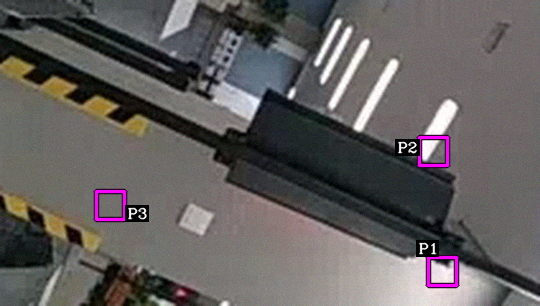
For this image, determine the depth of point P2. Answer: 422 centimetres
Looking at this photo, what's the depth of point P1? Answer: 254 centimetres
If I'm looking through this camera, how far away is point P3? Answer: 247 centimetres
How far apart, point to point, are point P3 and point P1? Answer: 155 centimetres
